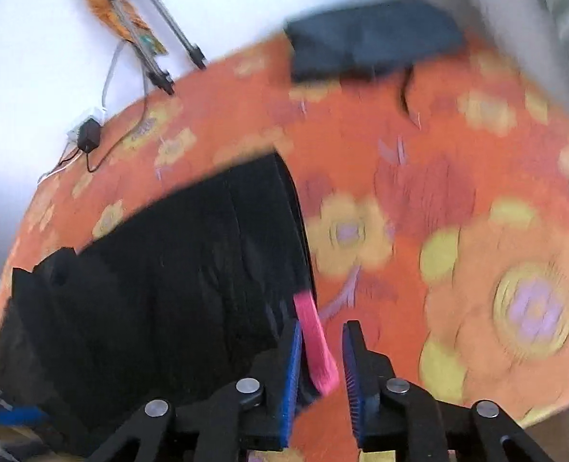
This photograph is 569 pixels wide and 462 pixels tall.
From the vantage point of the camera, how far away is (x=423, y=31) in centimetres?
29.5

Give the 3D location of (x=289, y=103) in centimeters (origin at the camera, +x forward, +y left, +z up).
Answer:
(33.7, -0.3, 15.4)

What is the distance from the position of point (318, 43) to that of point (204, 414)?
1.371 ft

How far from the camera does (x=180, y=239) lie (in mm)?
250

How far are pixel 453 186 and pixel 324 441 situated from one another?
20.4 cm

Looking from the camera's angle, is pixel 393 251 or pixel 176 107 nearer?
pixel 393 251

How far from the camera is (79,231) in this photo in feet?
1.238

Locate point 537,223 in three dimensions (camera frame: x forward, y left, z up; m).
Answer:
(0.163, -0.186, 0.010)

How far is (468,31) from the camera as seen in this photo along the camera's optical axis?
0.343 metres

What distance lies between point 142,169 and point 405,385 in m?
0.412

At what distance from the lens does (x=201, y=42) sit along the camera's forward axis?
1.659 feet

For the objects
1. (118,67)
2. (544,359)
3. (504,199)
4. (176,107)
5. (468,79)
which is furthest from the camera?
(118,67)

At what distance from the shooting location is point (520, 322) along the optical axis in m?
0.136

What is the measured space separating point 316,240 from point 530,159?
0.206 m

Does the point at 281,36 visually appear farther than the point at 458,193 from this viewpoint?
Yes

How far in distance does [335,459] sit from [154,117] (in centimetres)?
54.6

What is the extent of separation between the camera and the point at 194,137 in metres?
0.370

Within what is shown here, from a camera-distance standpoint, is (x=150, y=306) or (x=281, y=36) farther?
(x=281, y=36)

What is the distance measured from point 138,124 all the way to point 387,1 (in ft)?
1.584

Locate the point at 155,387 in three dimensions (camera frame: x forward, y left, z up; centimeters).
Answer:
(19.1, 10.3, -11.6)

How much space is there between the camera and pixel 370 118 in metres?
0.277

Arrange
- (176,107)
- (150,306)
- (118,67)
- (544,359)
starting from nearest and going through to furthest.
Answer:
(544,359) → (150,306) → (176,107) → (118,67)

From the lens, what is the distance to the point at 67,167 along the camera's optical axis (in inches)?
23.11
